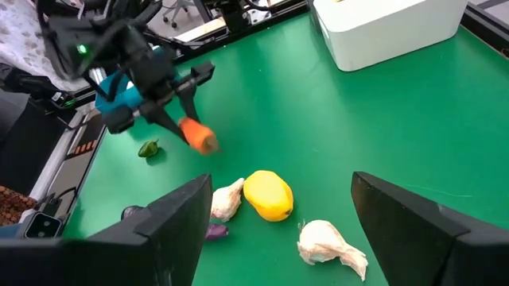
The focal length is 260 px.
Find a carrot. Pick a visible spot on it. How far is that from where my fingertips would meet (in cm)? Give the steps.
Where the fingertips would meet: pixel (278, 185), depth ≈ 10.9 cm
Carrot: pixel (199, 137), depth ≈ 37.2 cm
Forward = object depth - fingertip depth = 37.2 - 10.9 = 26.3 cm
Right of the fingertips ≈ -8.9 cm
Down from the fingertips ≈ -2.5 cm
Total distance = √(forward² + right² + down²) = √(26.3² + (-8.9)² + (-2.5)²) = 27.9 cm
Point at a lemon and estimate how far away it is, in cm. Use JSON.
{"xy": [267, 195], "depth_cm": 29.1}
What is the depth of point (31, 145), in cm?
222.3
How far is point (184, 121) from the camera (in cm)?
40.0
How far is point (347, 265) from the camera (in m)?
0.257
